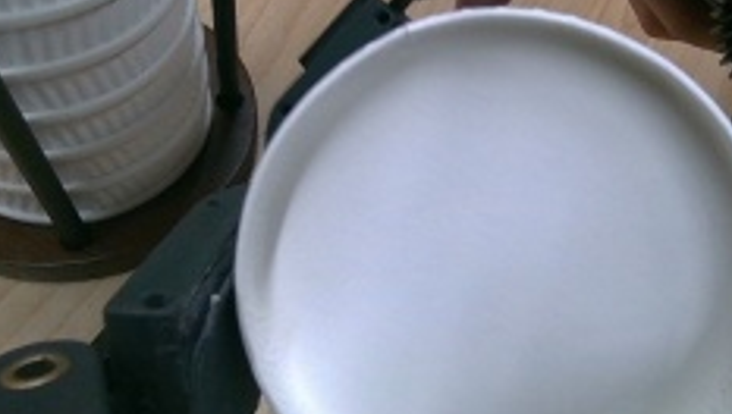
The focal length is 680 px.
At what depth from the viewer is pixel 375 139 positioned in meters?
0.07

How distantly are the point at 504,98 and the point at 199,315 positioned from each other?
0.04 m

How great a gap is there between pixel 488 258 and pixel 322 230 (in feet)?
0.06

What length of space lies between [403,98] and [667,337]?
0.124 feet

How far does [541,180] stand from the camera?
0.234ft

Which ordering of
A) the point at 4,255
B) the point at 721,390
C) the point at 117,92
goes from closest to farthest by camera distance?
1. the point at 721,390
2. the point at 117,92
3. the point at 4,255

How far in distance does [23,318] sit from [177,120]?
6.9 centimetres

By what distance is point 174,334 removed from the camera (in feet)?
0.23

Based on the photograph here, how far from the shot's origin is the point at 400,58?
0.229 feet

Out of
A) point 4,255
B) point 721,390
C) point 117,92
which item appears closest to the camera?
point 721,390

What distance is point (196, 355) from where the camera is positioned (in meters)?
0.07

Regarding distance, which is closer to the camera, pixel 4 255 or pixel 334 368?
pixel 334 368

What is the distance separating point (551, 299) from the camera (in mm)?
72

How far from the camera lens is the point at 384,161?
74 millimetres

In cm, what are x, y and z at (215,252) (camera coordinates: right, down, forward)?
(-1.7, 0.5, 8.1)

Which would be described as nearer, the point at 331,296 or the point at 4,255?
the point at 331,296

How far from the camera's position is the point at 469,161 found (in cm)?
7.2

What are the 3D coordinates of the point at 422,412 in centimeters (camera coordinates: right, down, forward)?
(0.6, 2.2, 7.4)

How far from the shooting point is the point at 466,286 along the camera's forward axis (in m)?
0.07

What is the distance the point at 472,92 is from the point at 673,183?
2.3cm

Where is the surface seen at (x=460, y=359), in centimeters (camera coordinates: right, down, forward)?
(1.0, 1.6, 7.4)

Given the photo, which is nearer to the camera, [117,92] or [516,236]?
[516,236]
